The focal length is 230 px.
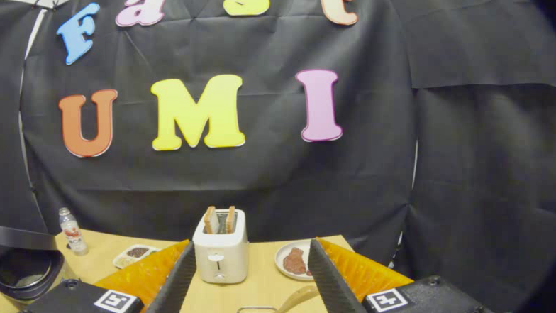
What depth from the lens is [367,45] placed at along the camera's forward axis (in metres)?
0.857

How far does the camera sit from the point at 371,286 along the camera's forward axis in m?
0.082

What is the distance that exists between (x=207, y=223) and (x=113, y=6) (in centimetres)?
115.6

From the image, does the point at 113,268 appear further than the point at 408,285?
Yes

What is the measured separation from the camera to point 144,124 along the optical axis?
2.451 ft

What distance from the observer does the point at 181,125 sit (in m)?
0.785

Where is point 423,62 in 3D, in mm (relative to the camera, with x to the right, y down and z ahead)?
(673, -472, 784)

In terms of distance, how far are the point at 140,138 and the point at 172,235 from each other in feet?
1.504

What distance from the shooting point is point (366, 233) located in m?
0.930

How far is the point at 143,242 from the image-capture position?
0.655 meters

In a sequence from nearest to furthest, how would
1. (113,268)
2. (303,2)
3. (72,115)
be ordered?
(113,268) → (72,115) → (303,2)

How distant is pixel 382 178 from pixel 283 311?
783 mm

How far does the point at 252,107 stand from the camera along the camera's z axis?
826 mm

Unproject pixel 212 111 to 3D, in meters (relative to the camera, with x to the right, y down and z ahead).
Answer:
(-0.241, -0.193, 0.803)

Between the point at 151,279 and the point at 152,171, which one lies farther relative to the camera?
the point at 152,171

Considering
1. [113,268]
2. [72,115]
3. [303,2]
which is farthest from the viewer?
[303,2]

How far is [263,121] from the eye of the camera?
832 millimetres

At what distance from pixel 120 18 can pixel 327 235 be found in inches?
56.45

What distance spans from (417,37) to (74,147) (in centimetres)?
162.5

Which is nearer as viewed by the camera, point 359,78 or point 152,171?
point 152,171

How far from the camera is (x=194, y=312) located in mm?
371

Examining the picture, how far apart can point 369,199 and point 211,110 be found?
0.766 metres

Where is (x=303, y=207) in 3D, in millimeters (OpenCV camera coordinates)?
(106, 229, 879)
